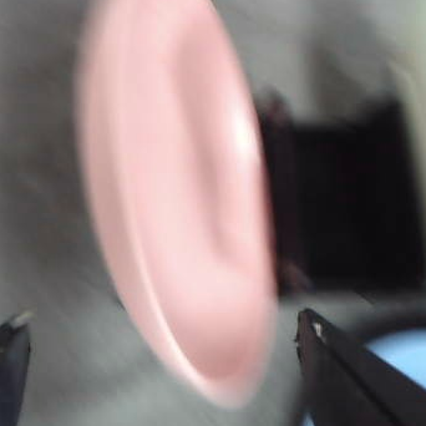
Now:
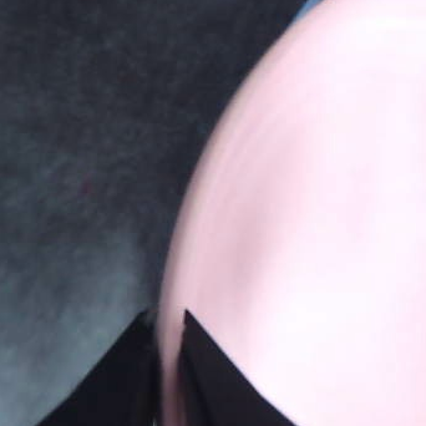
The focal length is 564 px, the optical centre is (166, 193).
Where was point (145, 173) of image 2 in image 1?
out of view
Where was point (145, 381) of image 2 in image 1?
on the gripper
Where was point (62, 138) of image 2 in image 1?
out of view
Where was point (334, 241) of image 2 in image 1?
out of view
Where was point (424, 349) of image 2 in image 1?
out of view
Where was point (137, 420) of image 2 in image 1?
on the gripper
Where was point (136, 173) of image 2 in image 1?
out of view
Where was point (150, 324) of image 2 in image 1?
on the gripper
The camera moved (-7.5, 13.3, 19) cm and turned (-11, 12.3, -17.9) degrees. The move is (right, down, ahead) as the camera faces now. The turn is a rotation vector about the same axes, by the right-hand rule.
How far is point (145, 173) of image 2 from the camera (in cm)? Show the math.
In image 1: out of view, so can't triangulate
Estimated depth ≈ 16.6 cm
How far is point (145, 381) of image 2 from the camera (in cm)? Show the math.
In image 1: it moves with the camera, so can't triangulate
Estimated depth ≈ 9.5 cm
